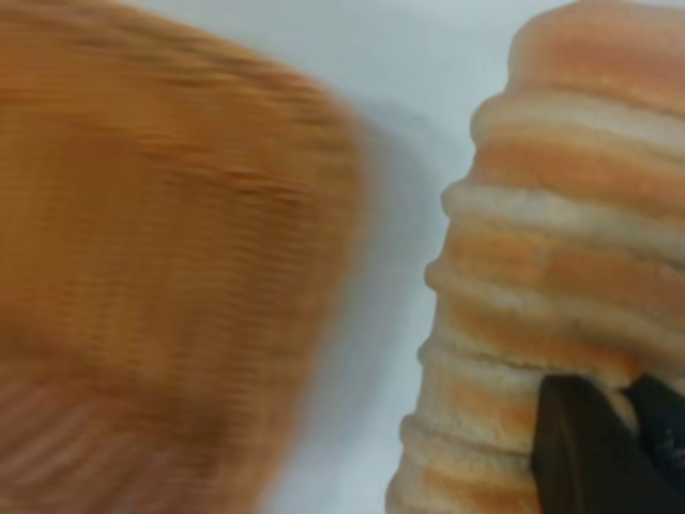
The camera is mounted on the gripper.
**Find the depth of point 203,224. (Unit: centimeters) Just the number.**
30.4

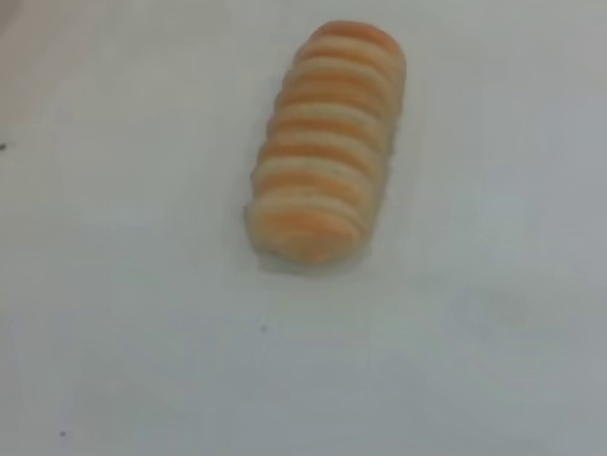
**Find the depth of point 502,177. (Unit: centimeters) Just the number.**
54.7

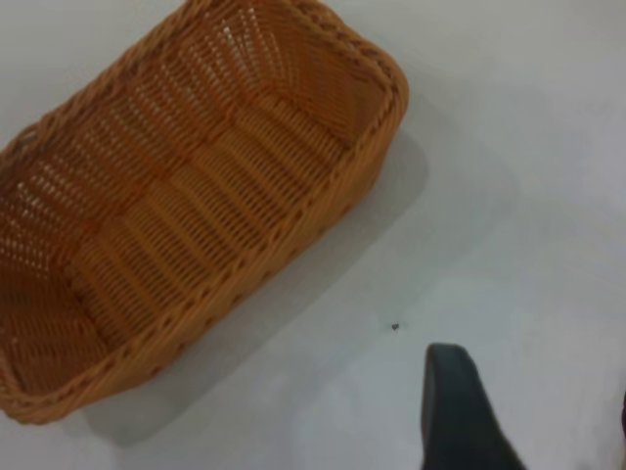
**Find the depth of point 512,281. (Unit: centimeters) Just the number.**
36.2

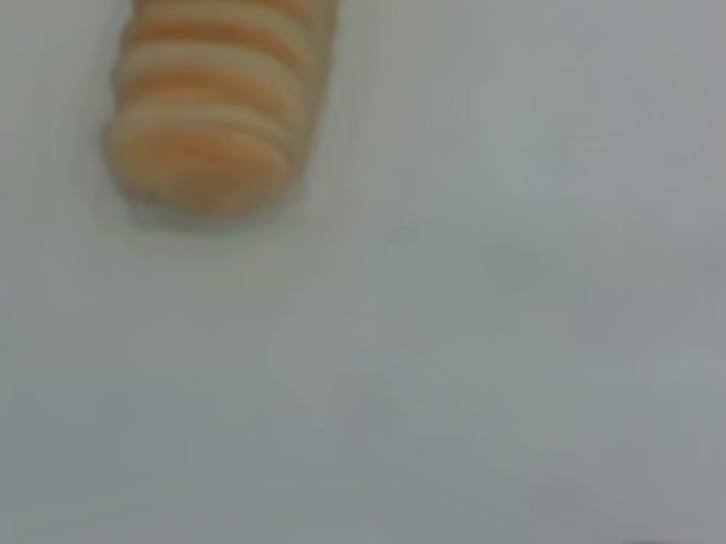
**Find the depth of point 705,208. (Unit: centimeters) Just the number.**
52.6

